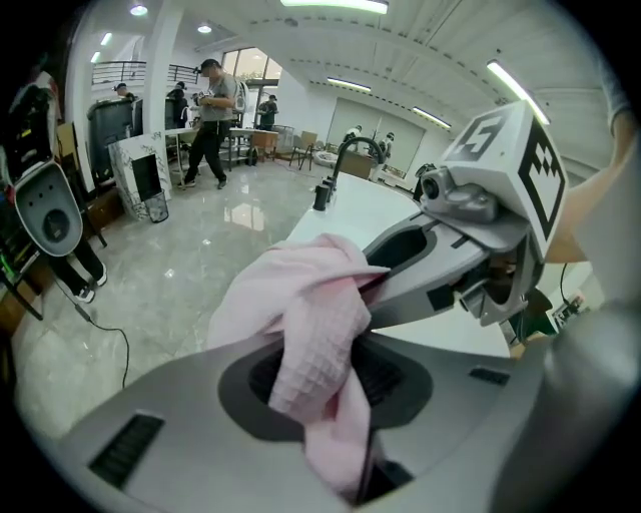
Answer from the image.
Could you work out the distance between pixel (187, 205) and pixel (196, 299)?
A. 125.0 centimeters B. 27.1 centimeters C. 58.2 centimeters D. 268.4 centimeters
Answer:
A
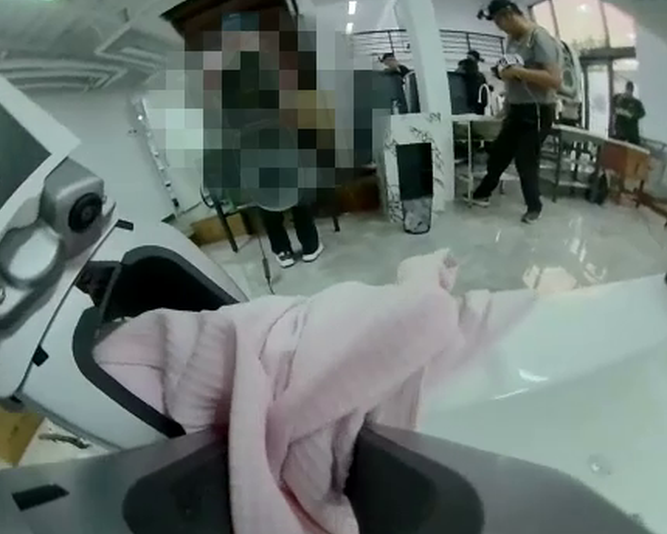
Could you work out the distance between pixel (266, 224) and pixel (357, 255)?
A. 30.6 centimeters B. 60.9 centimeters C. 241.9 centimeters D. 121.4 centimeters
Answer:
B
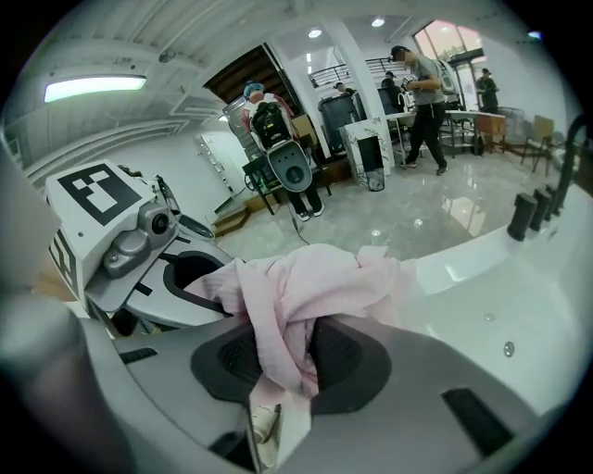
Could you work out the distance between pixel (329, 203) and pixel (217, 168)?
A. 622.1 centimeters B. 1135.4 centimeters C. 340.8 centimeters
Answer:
C
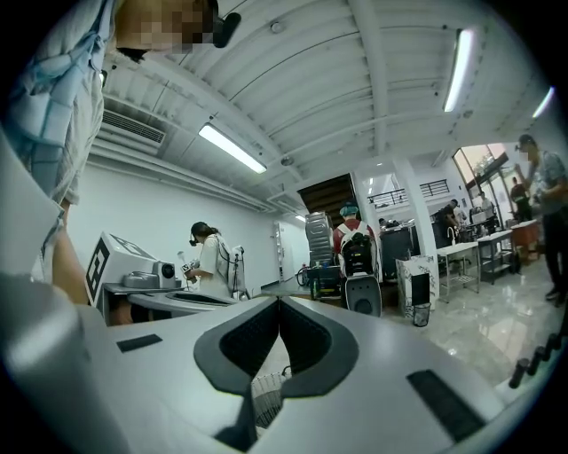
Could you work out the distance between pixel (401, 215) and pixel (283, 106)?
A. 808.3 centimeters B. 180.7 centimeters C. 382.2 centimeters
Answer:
A
